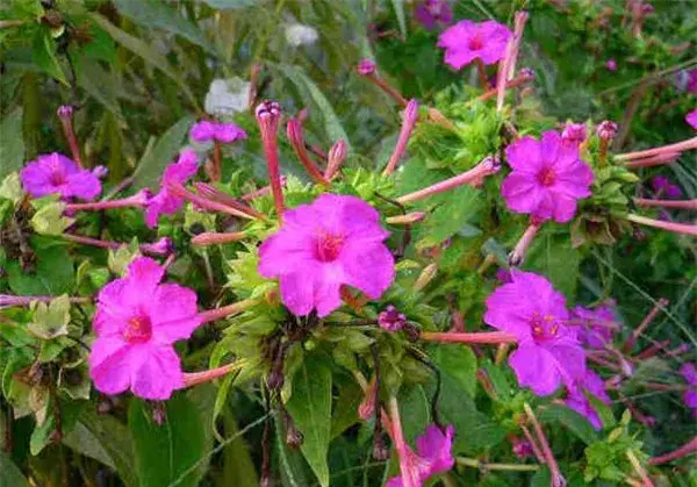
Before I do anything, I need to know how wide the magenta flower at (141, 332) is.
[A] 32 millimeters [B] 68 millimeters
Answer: [A] 32 millimeters
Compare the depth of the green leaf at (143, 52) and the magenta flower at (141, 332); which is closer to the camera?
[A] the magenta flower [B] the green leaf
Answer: [A] the magenta flower
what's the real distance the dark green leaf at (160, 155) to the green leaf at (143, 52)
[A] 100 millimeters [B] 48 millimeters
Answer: [B] 48 millimeters
